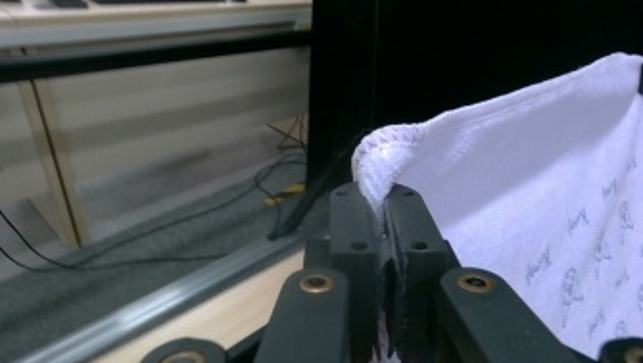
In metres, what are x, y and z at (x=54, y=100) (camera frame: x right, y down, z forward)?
(-0.739, -0.223, 1.172)

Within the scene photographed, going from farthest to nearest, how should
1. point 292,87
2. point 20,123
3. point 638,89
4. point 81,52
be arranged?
point 292,87, point 20,123, point 81,52, point 638,89

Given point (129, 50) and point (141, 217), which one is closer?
point (129, 50)

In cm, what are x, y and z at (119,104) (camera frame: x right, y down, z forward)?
(-62.5, -23.8, 131.0)

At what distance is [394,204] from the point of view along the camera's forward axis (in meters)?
0.100

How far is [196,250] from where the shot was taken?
143.7 cm

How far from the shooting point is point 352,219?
0.300 feet

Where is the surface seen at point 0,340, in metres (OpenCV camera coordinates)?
(-0.825, 0.411, 1.078)

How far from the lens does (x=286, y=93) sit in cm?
183.3

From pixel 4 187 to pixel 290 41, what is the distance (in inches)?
35.01

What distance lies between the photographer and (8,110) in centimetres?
109.6

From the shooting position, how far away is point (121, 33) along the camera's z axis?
1.172 m

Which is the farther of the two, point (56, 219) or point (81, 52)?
point (56, 219)

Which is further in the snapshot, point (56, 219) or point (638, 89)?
point (56, 219)

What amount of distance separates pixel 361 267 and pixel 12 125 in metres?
1.333

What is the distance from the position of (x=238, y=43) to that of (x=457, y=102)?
26.59 inches

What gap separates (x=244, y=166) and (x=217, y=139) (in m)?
0.318

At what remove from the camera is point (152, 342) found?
15.45 inches

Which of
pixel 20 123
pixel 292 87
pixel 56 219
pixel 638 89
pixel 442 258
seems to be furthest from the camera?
pixel 292 87

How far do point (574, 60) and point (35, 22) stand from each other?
1327 mm

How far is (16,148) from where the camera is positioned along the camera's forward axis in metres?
1.145

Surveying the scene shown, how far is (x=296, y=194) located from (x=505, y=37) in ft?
3.343

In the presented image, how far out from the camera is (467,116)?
6.96 inches
